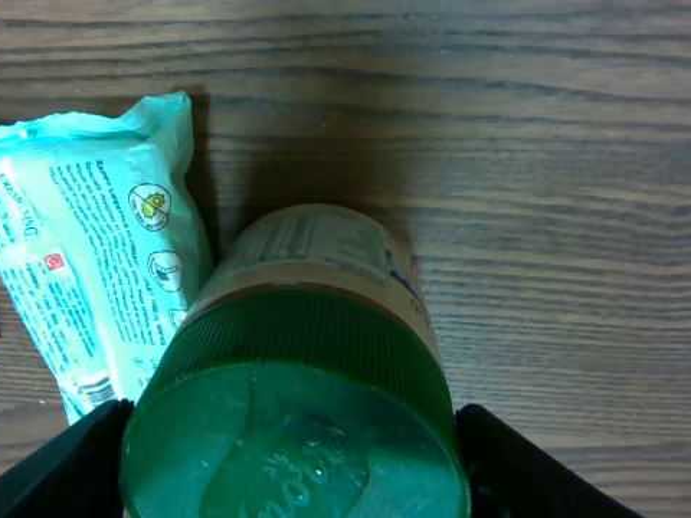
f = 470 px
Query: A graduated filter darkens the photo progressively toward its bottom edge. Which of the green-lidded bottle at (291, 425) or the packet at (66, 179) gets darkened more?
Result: the green-lidded bottle
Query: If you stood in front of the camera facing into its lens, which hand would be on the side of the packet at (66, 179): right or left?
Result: right
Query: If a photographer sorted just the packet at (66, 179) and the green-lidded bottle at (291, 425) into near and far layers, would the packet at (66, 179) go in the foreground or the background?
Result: the background
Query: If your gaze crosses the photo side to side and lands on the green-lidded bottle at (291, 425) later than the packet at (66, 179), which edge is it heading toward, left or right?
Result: right
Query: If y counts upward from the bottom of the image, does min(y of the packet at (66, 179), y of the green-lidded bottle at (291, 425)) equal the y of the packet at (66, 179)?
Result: no
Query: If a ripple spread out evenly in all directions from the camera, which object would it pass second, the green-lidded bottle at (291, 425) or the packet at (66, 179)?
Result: the packet
